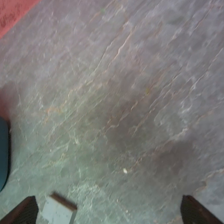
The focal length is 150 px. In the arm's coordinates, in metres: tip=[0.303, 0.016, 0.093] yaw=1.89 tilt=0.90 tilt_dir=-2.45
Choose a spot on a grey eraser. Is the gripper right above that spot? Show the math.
Grey eraser: pixel (59, 215)
Going straight down, the gripper lands at: (139, 195)
Error right in the image ~ -0.101 m
Error up in the image ~ -0.025 m
Image right, in the arm's axes = (cos(yaw), sin(yaw)) = (cos(1.89), sin(1.89)) = (-0.314, 0.949)
Image up, in the arm's axes = (-sin(yaw), cos(yaw)) = (-0.949, -0.314)
Move = error right * image right + error up * image up = -0.101 * (-0.314, 0.949) + (-0.025) * (-0.949, -0.314) = (0.055, -0.088) m
New position = tip + move = (0.303, 0.016) + (0.055, -0.088) = (0.358, -0.072) m
Length of the move = sqrt(0.055**2 + (-0.088)**2) = 0.104 m
Lined up (within 0.02 m)? 0.104 >= 0.02, so no
